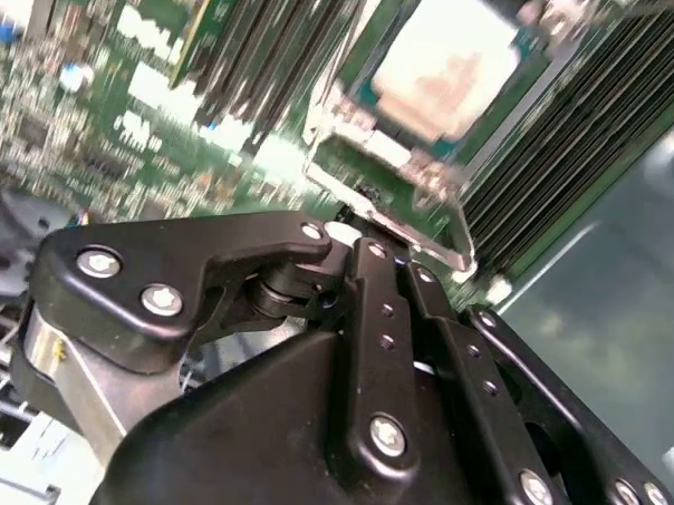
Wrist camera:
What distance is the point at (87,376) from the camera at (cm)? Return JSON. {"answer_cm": 6.7}
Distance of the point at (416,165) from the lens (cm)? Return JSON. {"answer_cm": 18.4}
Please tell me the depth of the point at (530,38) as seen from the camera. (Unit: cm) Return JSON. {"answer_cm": 16.1}
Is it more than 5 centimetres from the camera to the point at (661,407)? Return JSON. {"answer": true}
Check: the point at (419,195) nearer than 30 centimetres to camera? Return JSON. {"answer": true}
